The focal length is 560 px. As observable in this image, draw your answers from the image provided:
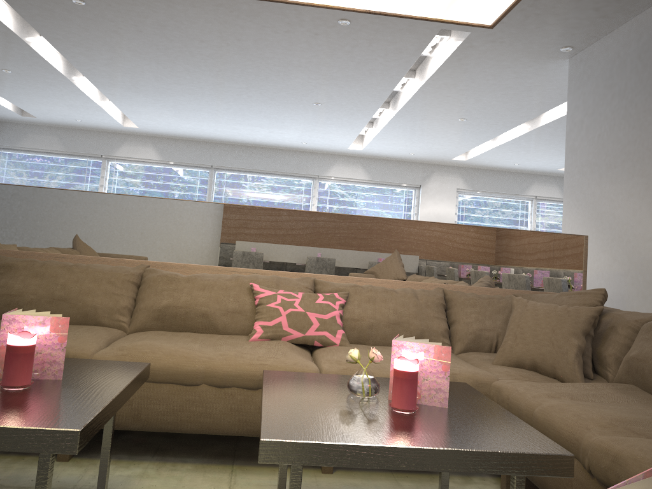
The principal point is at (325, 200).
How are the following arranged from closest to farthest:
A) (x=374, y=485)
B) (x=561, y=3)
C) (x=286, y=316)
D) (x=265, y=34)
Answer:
(x=374, y=485)
(x=286, y=316)
(x=561, y=3)
(x=265, y=34)

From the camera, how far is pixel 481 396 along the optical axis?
5.37 feet

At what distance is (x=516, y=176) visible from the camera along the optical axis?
9.84m

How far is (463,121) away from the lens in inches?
264

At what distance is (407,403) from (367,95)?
4853 millimetres

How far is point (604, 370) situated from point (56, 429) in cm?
198

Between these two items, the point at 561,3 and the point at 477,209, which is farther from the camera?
the point at 477,209

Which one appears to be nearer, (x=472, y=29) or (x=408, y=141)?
(x=472, y=29)

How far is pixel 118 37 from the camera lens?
4.83 meters

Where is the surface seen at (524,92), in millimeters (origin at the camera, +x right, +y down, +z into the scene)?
(1907, -1040, 5412)

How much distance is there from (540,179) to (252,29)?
703 cm

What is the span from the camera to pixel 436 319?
103 inches

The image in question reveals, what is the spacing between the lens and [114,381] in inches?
58.1

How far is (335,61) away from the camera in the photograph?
499cm

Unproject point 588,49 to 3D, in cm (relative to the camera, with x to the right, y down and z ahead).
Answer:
(197, -112, 421)

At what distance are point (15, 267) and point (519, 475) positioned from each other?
7.31ft

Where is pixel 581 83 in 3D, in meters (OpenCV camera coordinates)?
(1.94, -0.88, 4.27)

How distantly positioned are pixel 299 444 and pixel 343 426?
0.15 metres

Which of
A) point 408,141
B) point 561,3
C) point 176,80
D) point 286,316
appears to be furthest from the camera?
point 408,141

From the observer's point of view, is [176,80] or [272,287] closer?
[272,287]

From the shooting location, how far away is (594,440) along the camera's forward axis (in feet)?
4.71

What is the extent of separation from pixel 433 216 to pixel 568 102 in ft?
17.3

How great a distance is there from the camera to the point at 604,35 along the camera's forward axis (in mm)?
4006
